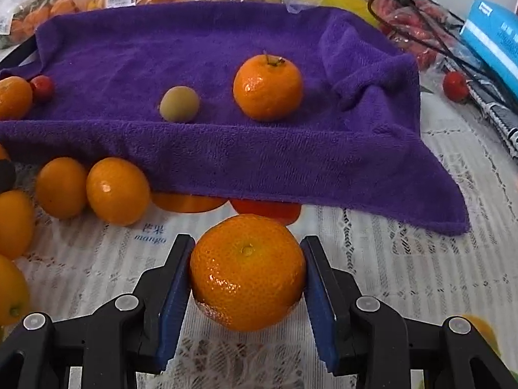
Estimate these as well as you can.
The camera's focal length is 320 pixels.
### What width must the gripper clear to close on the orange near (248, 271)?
around 3.8 centimetres

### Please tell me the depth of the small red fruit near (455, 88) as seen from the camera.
around 23.4 centimetres

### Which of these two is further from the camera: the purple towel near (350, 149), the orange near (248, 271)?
the purple towel

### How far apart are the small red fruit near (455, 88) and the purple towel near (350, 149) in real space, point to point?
around 17.8 centimetres

